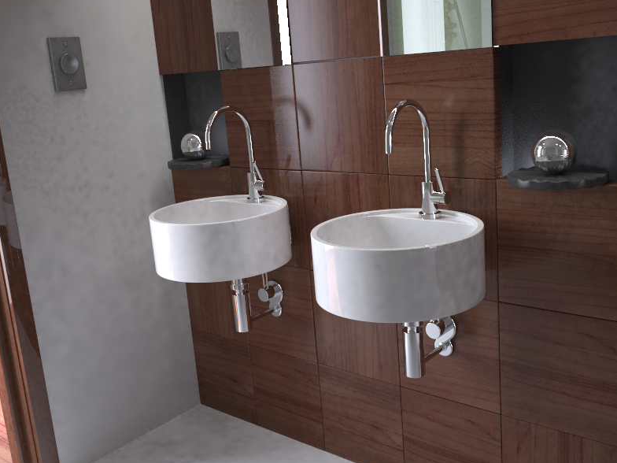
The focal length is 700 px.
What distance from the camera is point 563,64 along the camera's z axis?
1.67 meters

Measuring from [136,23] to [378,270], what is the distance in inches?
54.1

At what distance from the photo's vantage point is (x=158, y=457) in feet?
7.86

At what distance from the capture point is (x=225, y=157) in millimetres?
2414

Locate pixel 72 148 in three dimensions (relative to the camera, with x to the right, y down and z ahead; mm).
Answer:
(-757, -266, 2221)

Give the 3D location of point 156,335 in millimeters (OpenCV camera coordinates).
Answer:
(-557, 378, 2554)

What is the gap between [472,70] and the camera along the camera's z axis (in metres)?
1.69

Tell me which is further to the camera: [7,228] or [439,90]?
[7,228]

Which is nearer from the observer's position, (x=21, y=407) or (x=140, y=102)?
(x=21, y=407)

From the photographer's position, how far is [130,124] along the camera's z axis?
2.38m

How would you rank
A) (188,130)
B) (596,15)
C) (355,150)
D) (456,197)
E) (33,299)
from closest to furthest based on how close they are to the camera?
(596,15) → (456,197) → (355,150) → (33,299) → (188,130)

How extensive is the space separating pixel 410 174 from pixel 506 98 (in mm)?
315

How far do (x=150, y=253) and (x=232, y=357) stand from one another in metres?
0.48

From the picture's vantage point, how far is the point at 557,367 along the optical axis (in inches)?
68.3

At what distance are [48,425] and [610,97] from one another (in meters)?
1.91

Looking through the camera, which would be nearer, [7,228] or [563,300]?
[563,300]

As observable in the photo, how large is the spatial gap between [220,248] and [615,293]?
3.27 feet

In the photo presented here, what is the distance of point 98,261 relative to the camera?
2337 millimetres

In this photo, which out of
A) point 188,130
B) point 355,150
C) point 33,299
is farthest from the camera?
point 188,130

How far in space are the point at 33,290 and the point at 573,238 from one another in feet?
5.17

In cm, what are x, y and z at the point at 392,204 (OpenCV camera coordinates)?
(23, -8, 194)

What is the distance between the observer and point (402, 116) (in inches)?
72.9

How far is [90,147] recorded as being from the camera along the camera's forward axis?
7.45ft
